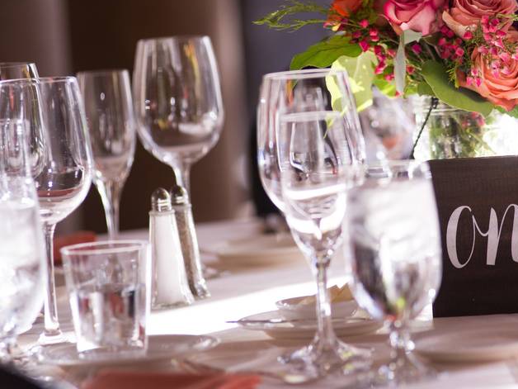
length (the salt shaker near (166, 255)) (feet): 0.3
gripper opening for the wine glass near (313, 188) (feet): 0.2
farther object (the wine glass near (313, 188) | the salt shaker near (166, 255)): salt shaker
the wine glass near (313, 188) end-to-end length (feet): 0.7
